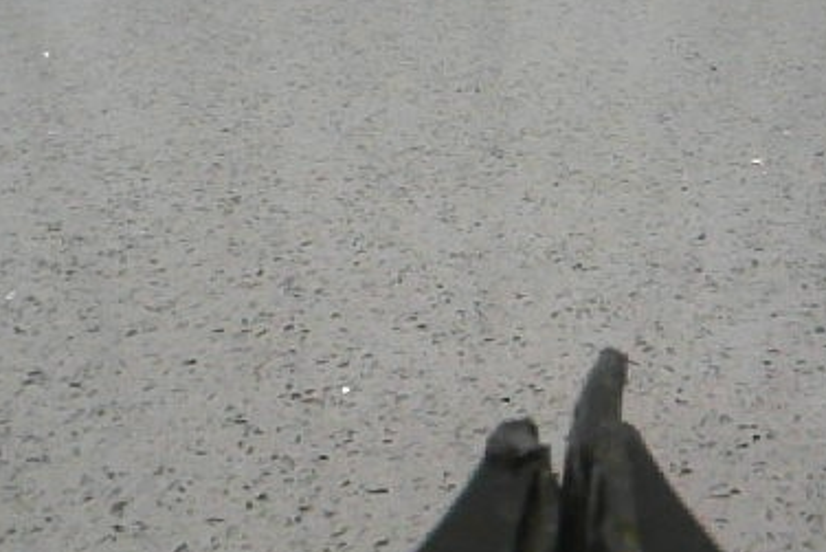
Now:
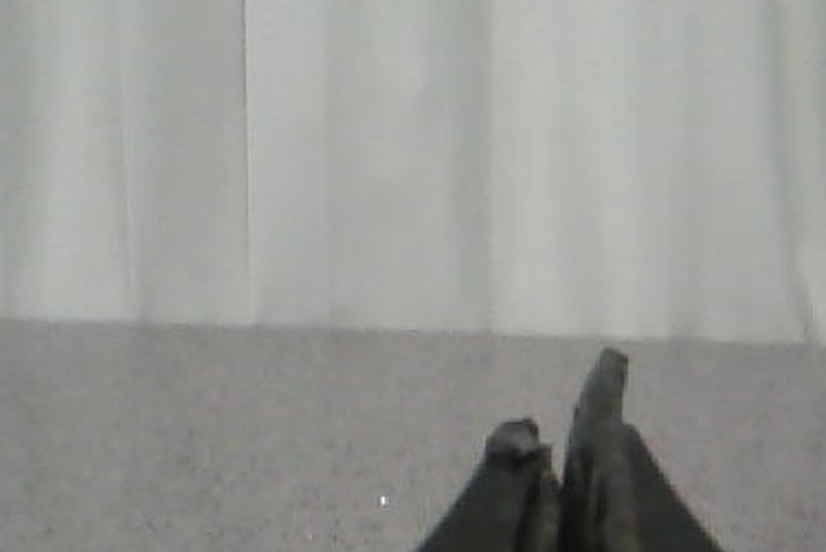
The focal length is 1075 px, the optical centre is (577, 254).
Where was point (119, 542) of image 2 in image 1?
[94, 41]
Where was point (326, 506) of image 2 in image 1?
[331, 21]
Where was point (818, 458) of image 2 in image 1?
out of view
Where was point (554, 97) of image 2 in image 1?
out of view
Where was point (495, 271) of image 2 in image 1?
out of view
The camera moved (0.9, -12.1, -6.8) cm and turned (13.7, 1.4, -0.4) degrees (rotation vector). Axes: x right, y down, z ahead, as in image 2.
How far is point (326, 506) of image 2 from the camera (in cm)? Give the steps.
Same point in image 1: (331, 21)
Lens distortion: small
Corrected for the turn = (331, 21) rotated by (-13.7, -1.4, 0.4) degrees = (310, 279)
Disparity in y = 279 - 506 = -227 px
Pixels from centre = 279 - 254 = 25 px
Depth = (focal length * move down - pixels from centre * move ahead) / disparity = (1075 * (-12.1) - 25 * (-6.8)) / (-227) = (-13007.5 - (-170)) / (-227) = -12837.5 / (-227) = 56.6 cm
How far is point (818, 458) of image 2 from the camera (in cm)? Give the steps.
Same point in image 1: out of view, so can't triangulate
Estimated depth ≈ 65.6 cm
